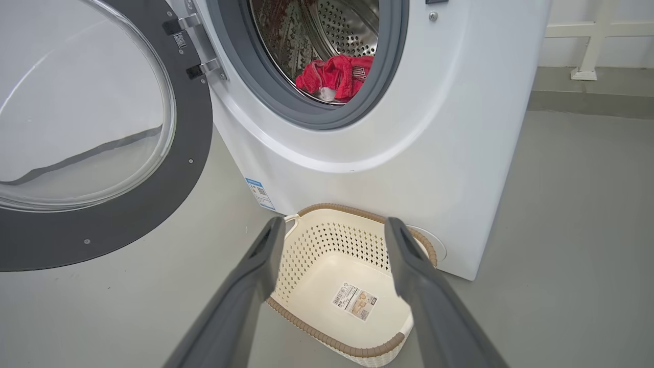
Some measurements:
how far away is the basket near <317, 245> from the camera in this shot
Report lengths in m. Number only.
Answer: 0.613
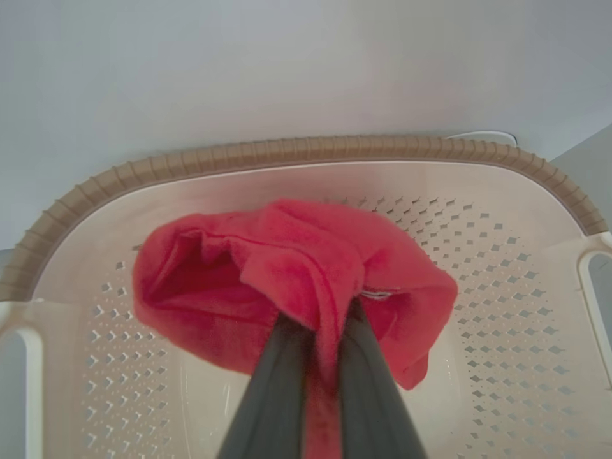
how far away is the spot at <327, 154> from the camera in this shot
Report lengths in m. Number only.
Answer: 0.180
